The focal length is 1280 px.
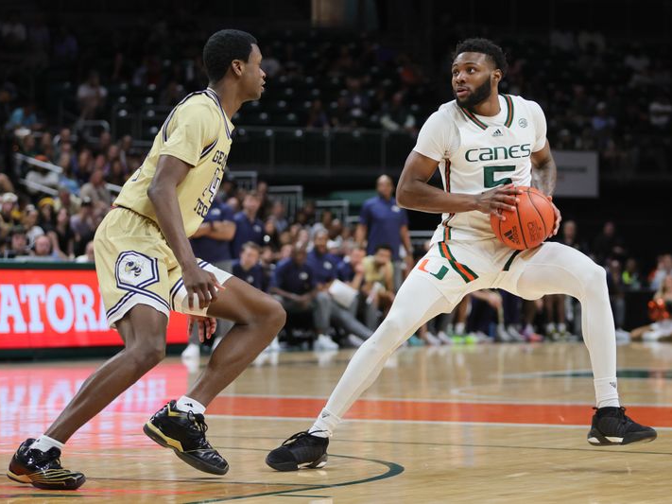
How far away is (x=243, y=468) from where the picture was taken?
231 inches

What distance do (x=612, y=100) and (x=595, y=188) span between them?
312 centimetres

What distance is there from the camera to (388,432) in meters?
7.34

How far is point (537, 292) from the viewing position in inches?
251

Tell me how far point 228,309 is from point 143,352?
53cm

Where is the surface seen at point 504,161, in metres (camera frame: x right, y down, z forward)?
(0.85, -0.46, 6.45)

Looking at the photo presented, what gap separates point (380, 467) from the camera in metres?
5.85

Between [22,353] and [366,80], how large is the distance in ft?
50.1

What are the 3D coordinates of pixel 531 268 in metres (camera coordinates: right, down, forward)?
(0.97, 0.08, 6.33)

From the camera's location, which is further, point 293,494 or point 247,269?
point 247,269

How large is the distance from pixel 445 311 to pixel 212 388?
133cm

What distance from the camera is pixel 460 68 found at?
6456mm

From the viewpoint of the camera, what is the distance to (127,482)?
5411mm

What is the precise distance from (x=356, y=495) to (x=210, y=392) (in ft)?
3.45

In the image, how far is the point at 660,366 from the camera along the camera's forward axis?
44.9 feet

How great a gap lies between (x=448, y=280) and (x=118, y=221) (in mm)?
1656

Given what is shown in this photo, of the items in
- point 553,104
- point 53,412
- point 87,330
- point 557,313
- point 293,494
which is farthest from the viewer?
point 553,104

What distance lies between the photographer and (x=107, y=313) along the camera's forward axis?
5.52 m

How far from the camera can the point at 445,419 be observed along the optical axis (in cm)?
809

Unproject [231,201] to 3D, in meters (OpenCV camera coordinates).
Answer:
(-1.43, -0.68, 17.36)

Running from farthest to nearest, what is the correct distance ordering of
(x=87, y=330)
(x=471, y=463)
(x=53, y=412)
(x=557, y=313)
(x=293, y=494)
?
(x=557, y=313)
(x=87, y=330)
(x=53, y=412)
(x=471, y=463)
(x=293, y=494)

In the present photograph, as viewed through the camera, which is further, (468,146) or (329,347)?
(329,347)
